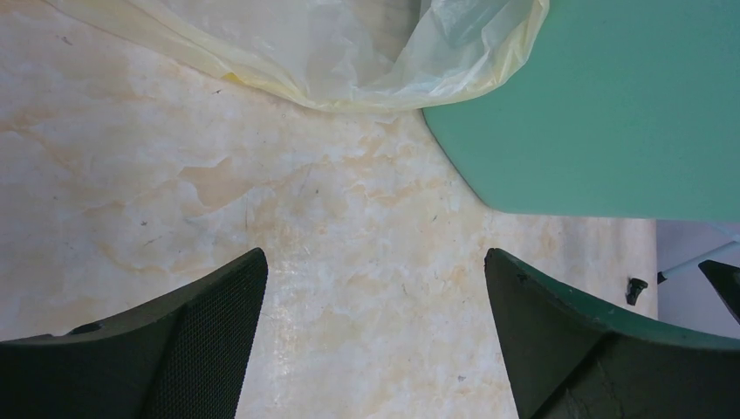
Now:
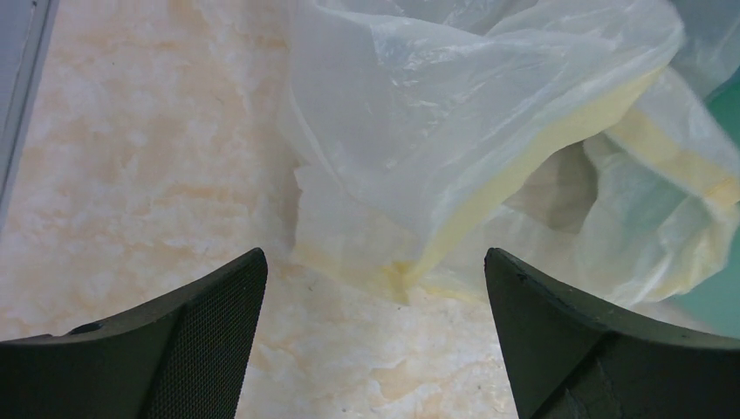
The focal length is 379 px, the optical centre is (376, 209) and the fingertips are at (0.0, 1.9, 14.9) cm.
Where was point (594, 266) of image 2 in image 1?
[425, 61]
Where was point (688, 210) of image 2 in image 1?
[509, 13]
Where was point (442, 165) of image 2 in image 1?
out of view
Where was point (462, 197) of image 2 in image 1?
out of view
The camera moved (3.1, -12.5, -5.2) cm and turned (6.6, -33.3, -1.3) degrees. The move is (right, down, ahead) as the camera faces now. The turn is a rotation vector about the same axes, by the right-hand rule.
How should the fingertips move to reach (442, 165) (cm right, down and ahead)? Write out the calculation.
Same point in image 1: out of view, so can't triangulate
Depth ≈ 24.2 cm
Right of the camera = (x − centre x) × depth / focal length = (442 − 376) × 24.2 / 379 = 4.2 cm
Down from the camera = (y − centre y) × depth / focal length = (165 − 209) × 24.2 / 379 = -2.8 cm
From the fingertips = (right, down, depth) − fingertips = (4.2, -2.8, 24.2) − (0.0, 1.9, 14.9) = (4.2, -4.7, 9.3) cm
Between the fingers? no
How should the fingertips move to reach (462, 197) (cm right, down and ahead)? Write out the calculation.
Same point in image 1: out of view, so can't triangulate
Depth ≈ 23.6 cm
Right of the camera = (x − centre x) × depth / focal length = (462 − 376) × 23.6 / 379 = 5.4 cm
Down from the camera = (y − centre y) × depth / focal length = (197 − 209) × 23.6 / 379 = -0.7 cm
From the fingertips = (right, down, depth) − fingertips = (5.4, -0.7, 23.6) − (0.0, 1.9, 14.9) = (5.4, -2.6, 8.7) cm
Between the fingers? no
